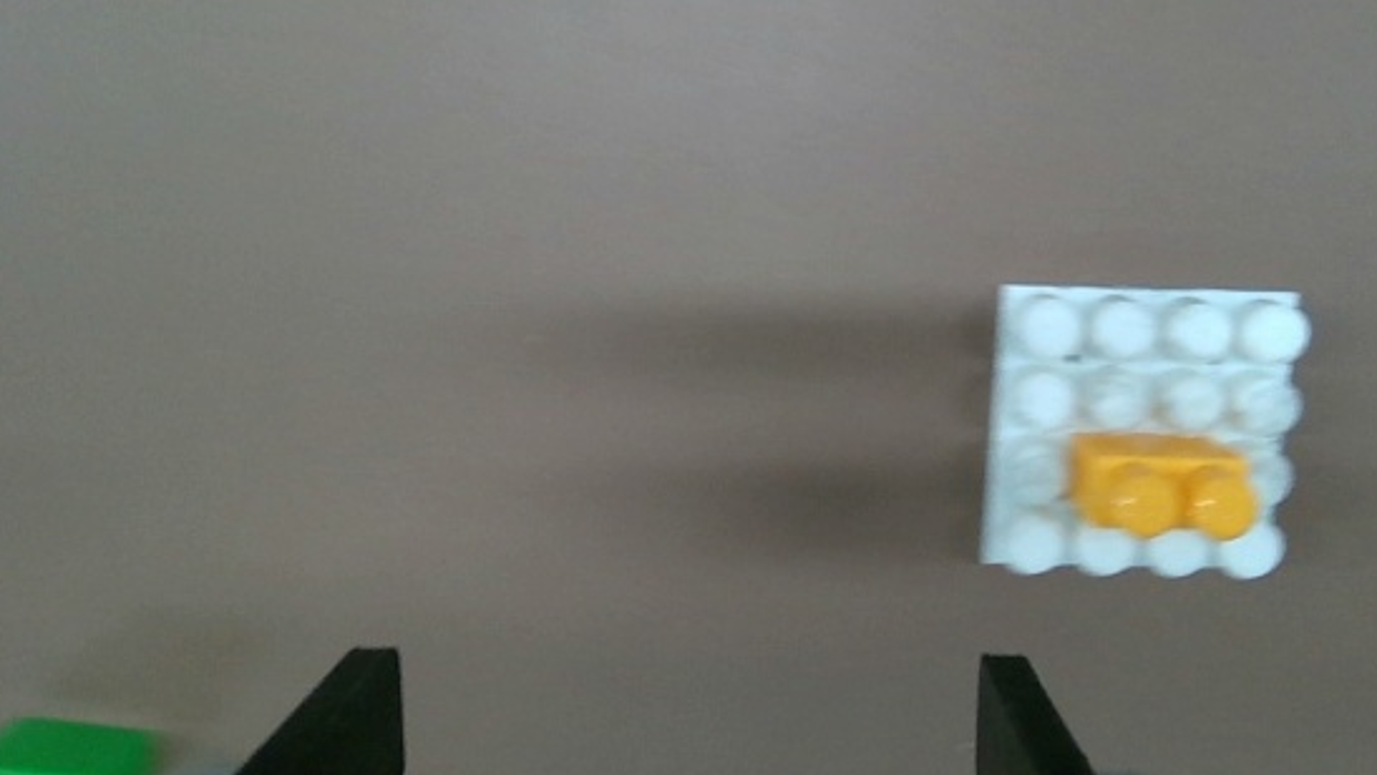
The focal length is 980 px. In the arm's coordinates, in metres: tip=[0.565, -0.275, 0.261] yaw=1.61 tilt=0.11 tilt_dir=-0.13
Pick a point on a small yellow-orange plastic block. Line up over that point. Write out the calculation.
Small yellow-orange plastic block: at (1146, 484)
Where the gripper would land: (743, 325)
Error right in the picture ≈ 0.161 m
Error up in the picture ≈ -0.056 m
Picture right, in the arm's axes = (cos(yaw), sin(yaw)) = (cos(1.61), sin(1.61)) = (-0.039, 0.999)
Picture up, in the arm's axes = (-sin(yaw), cos(yaw)) = (-0.999, -0.039)
Move = error right × picture right + error up × picture up = 0.161 × (-0.039, 0.999) + (-0.056) × (-0.999, -0.039) = (0.050, 0.163) m
New position = tip + move = (0.565, -0.275) + (0.050, 0.163) = (0.615, -0.112) m
Distance to move = √(0.050² + 0.163²) = 0.170 m
Lined up to begin with (within 0.02 m)? 0.170 ≥ 0.02, so no
